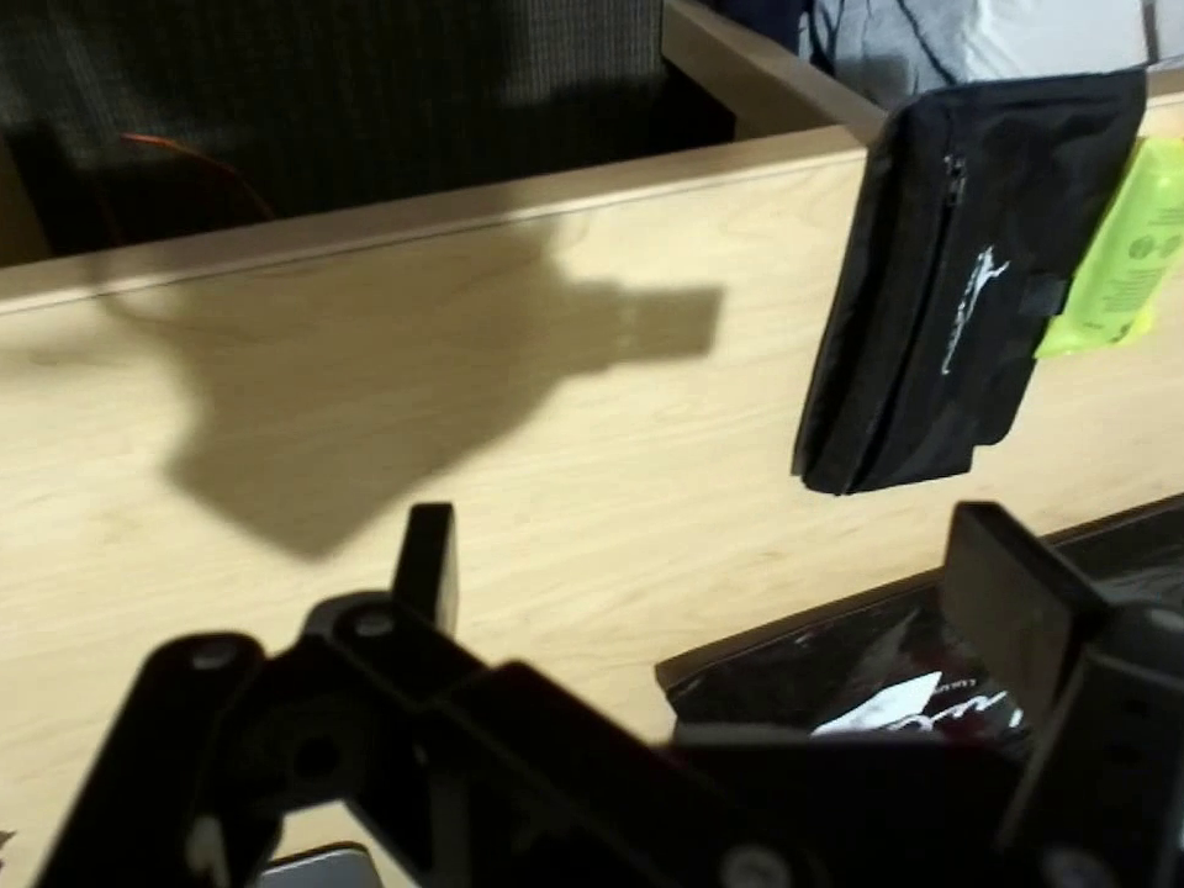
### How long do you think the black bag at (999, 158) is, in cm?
about 16.5 centimetres

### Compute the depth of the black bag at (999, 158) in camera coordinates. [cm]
about 31.3 centimetres

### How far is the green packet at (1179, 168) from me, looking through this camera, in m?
about 0.329 metres

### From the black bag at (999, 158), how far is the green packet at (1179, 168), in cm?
about 7.6 centimetres

